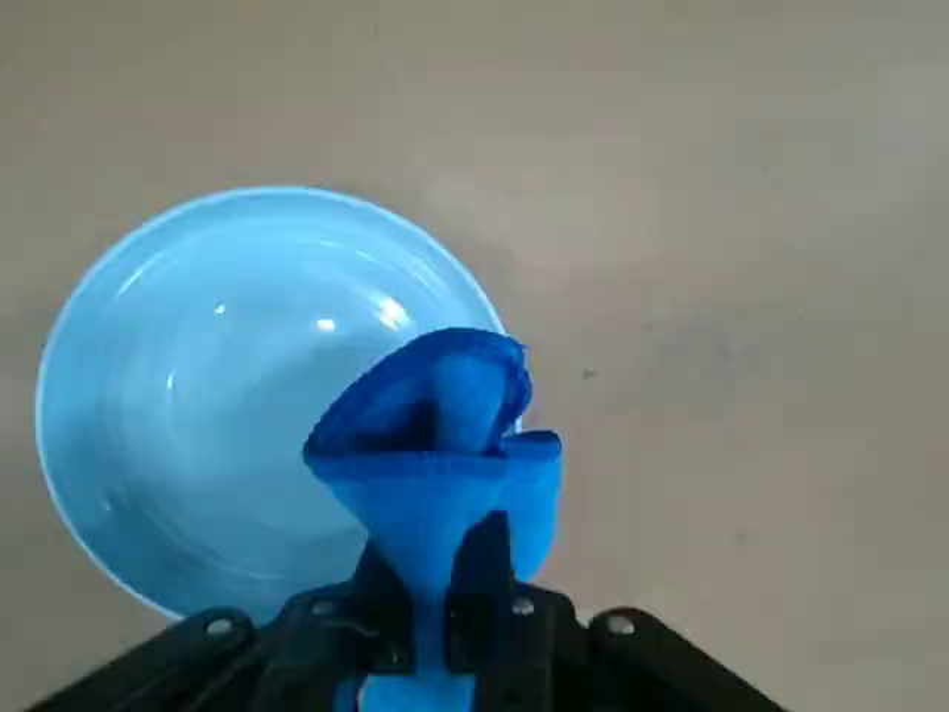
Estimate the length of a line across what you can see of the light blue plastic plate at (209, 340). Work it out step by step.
Actual size ≈ 19.0 cm
Edge pixels: (119, 582), (357, 199)
Apparent size = √((357 - 119)² + (582 - 199)²) = 451 px
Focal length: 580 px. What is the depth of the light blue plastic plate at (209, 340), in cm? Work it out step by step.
Depth = focal length · actual size / apparent size = 580 · 19.0 / 451 = 24.4 cm
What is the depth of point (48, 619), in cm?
25.9
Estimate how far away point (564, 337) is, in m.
0.287
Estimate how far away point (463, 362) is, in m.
0.145
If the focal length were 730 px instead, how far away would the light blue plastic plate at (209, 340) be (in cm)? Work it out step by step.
Depth = focal length · actual size / apparent size = 730 · 19.0 / 451 = 30.8 cm
